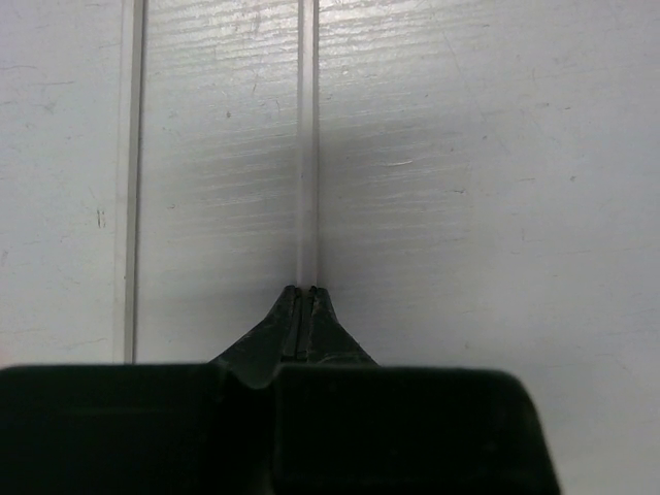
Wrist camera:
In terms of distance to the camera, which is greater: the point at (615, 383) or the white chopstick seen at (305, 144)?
point at (615, 383)

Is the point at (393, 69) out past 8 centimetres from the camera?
Yes

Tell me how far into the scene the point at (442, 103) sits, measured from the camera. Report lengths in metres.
0.13

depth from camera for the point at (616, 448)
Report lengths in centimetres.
18

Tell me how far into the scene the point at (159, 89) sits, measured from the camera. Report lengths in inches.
5

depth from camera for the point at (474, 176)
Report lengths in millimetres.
137

